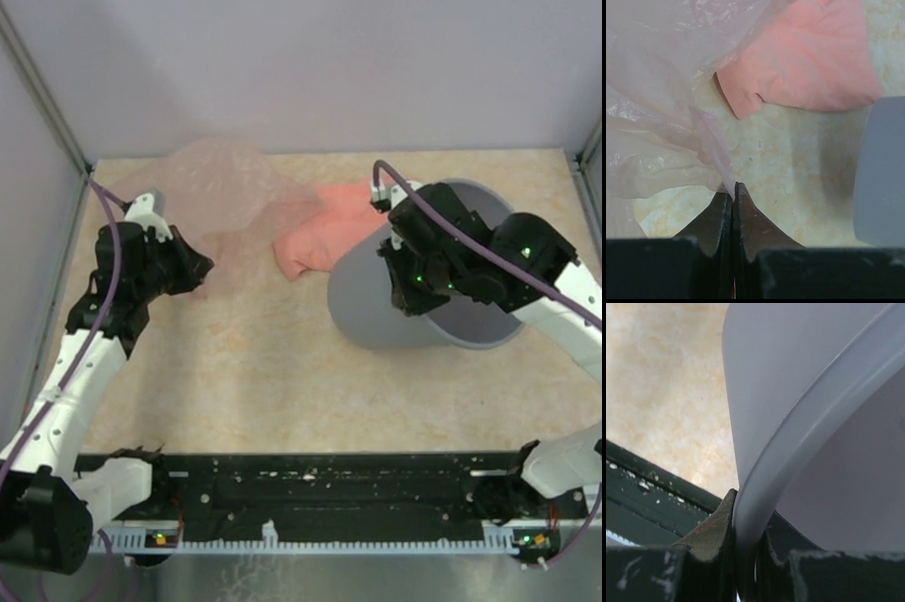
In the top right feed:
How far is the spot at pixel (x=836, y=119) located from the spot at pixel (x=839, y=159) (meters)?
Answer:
The distance from the spot at pixel (x=836, y=119) to the spot at pixel (x=839, y=159) is 0.067 m.
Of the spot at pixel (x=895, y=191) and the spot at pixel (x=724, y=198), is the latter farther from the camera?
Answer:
No
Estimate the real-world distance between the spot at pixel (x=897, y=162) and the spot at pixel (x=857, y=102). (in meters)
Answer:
From the spot at pixel (x=897, y=162) to the spot at pixel (x=857, y=102) it is 0.228 m.
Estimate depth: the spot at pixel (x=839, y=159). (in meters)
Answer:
In camera coordinates, the spot at pixel (x=839, y=159) has a depth of 0.476 m.
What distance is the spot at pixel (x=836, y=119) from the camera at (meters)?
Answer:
From the look of it, the spot at pixel (x=836, y=119) is 0.486 m from the camera.
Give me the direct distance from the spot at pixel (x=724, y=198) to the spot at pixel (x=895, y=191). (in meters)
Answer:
As the crow flies, the spot at pixel (x=724, y=198) to the spot at pixel (x=895, y=191) is 0.237 m.
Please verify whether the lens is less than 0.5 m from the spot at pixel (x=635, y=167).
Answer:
Yes
